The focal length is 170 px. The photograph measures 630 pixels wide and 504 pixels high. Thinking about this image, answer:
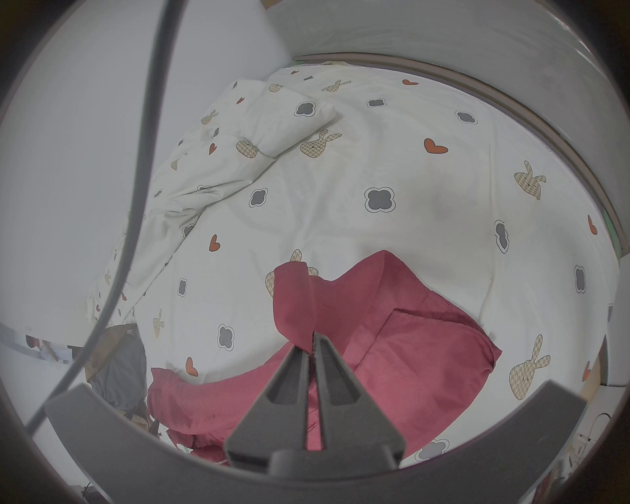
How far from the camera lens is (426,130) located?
0.766 feet

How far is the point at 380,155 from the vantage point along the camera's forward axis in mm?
250

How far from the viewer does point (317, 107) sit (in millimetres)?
271

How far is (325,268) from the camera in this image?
0.230 meters

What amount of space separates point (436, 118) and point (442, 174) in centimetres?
15.3

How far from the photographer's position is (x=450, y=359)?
0.128 meters

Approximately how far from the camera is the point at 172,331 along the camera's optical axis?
32.1cm

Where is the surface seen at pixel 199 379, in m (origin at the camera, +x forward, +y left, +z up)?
(0.256, 0.235, -0.261)

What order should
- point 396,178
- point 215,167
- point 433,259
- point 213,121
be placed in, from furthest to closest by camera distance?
point 213,121, point 215,167, point 396,178, point 433,259

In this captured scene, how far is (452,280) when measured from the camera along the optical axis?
0.167m

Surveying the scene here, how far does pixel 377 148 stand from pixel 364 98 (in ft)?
0.648

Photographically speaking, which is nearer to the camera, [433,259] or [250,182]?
[433,259]

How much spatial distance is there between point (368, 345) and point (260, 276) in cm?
18.7

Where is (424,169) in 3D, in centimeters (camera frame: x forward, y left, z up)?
(21.7, -17.0, 12.8)

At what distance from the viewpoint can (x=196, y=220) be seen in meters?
0.391

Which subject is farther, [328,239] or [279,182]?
[279,182]

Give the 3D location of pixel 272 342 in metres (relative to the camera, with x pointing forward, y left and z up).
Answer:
(0.227, 0.062, -0.131)

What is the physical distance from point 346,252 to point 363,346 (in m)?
0.120

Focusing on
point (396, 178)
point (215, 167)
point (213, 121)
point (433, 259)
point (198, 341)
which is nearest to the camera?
point (433, 259)

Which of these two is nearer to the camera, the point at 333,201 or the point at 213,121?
the point at 333,201

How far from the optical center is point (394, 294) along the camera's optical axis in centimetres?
18.2

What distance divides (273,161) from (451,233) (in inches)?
13.63

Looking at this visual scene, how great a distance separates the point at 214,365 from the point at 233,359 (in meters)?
0.057
